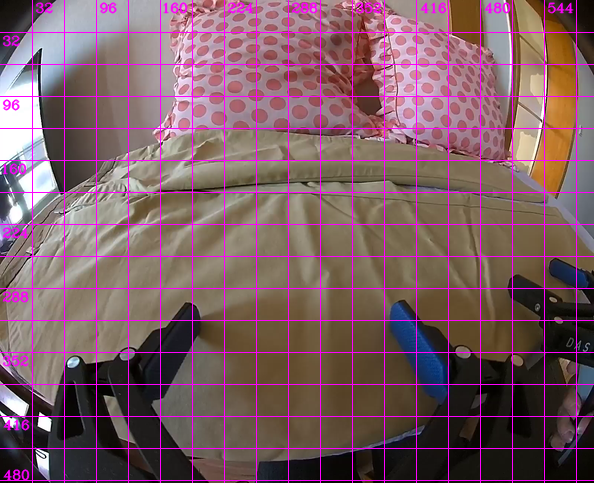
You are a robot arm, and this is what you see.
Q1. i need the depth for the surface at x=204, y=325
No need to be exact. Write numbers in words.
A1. Eleven centimetres

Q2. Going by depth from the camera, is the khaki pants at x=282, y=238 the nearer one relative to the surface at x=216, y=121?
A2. Yes

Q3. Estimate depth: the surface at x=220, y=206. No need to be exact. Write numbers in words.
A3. Twenty centimetres

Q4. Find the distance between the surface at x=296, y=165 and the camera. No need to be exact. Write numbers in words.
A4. Twenty-three centimetres

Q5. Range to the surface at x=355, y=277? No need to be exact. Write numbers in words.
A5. Thirteen centimetres

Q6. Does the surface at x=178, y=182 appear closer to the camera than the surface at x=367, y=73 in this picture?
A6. Yes

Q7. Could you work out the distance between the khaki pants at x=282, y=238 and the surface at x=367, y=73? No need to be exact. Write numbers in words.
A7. Fifty-three centimetres

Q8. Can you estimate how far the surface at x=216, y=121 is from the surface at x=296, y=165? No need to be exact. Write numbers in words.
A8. Twenty-three centimetres

